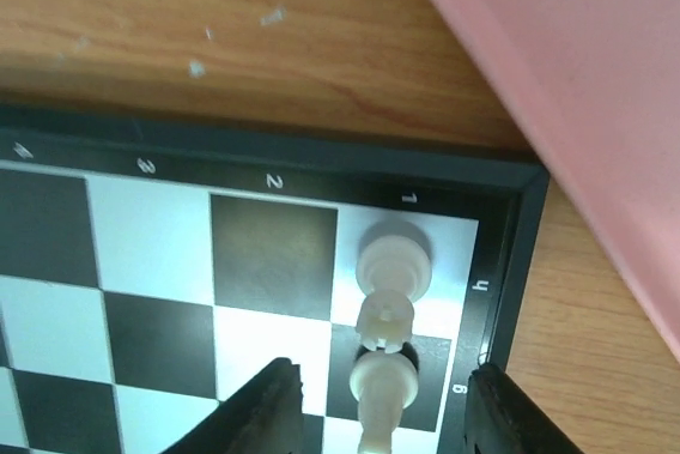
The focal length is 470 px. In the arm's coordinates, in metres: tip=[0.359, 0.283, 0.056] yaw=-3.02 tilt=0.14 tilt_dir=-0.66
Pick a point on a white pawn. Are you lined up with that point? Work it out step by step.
White pawn: at (392, 266)
Going straight down, the gripper lands at: (399, 318)
Error right in the picture ≈ -0.001 m
Error up in the picture ≈ 0.018 m
Picture right, in the arm's axes = (cos(yaw), sin(yaw)) = (cos(-3.02), sin(-3.02)) = (-0.993, -0.121)
Picture up, in the arm's axes = (-sin(yaw), cos(yaw)) = (0.121, -0.993)
Move = error right · picture right + error up · picture up = -0.001 · (-0.993, -0.121) + 0.018 · (0.121, -0.993) = (0.003, -0.018) m
New position = tip + move = (0.359, 0.283) + (0.003, -0.018) = (0.362, 0.265) m
Distance to move = √(0.003² + (-0.018)²) = 0.018 m
Lined up (within 0.02 m)? 0.018 < 0.02, so yes
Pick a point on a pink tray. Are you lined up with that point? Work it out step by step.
Pink tray: at (618, 44)
Going straight down, the gripper lands at: (399, 318)
Error right in the picture ≈ 0.047 m
Error up in the picture ≈ 0.066 m
Picture right, in the arm's axes = (cos(yaw), sin(yaw)) = (cos(-3.02), sin(-3.02)) = (-0.993, -0.121)
Picture up, in the arm's axes = (-sin(yaw), cos(yaw)) = (0.121, -0.993)
Move = error right · picture right + error up · picture up = 0.047 · (-0.993, -0.121) + 0.066 · (0.121, -0.993) = (-0.039, -0.071) m
New position = tip + move = (0.359, 0.283) + (-0.039, -0.071) = (0.320, 0.212) m
Distance to move = √((-0.039)² + (-0.071)²) = 0.081 m
Lined up (within 0.02 m)? 0.081 ≥ 0.02, so no
